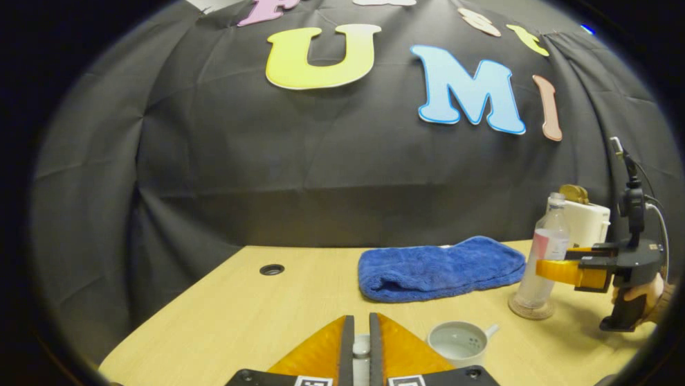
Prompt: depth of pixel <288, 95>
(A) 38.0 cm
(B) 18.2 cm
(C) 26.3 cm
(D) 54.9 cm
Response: D

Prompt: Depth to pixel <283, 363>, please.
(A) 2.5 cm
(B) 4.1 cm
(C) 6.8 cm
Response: C

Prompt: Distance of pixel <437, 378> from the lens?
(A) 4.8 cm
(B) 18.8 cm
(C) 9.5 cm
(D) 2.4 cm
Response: A

